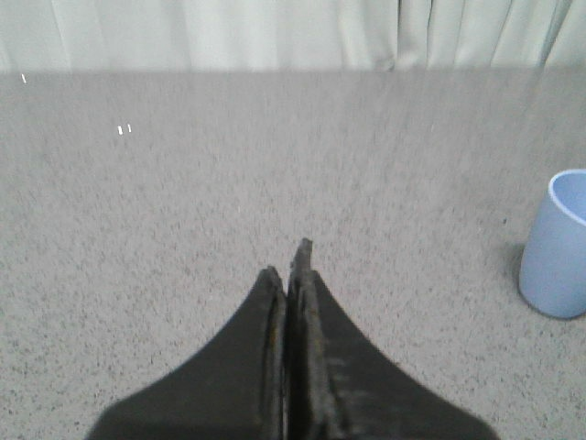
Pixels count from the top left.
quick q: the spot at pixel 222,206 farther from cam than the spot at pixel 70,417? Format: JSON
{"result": true}
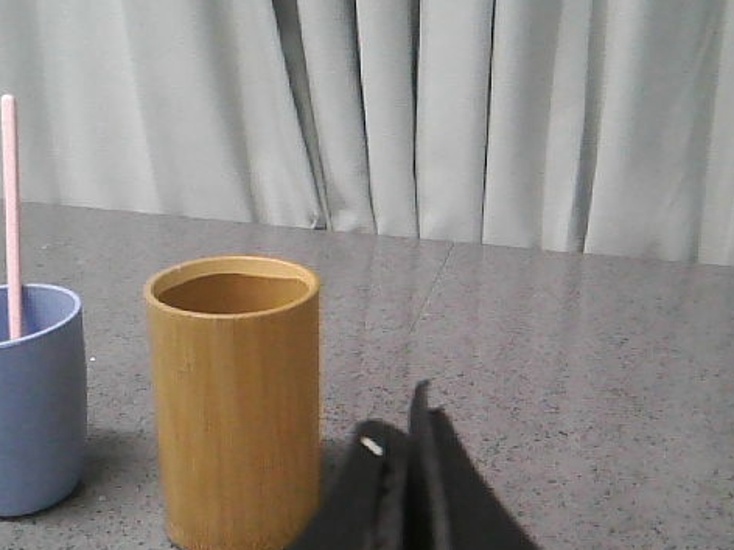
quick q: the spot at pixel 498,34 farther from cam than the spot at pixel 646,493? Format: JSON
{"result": true}
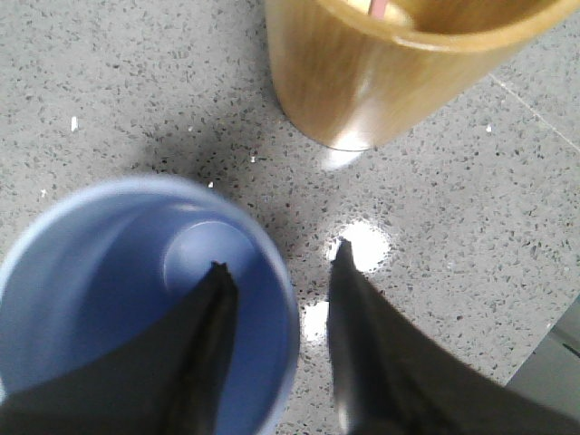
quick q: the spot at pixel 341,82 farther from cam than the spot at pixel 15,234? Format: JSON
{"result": false}
